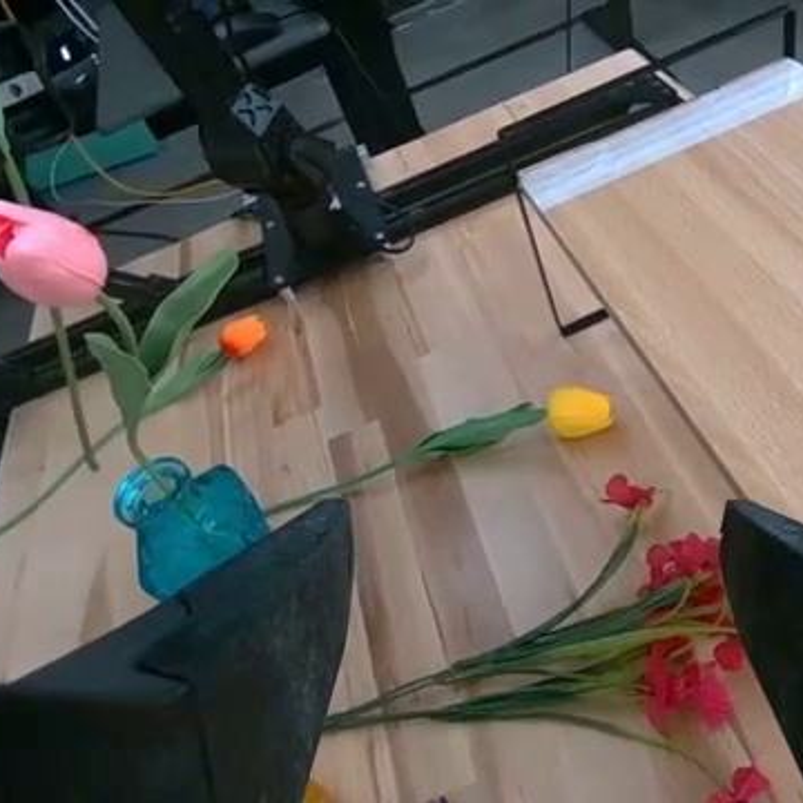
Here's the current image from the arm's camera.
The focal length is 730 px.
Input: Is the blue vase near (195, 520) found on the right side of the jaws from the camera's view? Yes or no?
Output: No
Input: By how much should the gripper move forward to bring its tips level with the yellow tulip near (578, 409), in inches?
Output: 14.3 in
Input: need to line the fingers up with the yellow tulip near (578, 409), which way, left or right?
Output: Right
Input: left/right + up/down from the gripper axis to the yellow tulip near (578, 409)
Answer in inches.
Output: Right by 2.2 in / down by 4.8 in
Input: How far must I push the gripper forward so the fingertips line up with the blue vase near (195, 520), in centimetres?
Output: 27.4 cm
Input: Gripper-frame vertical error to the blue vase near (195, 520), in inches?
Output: Down by 6.2 in
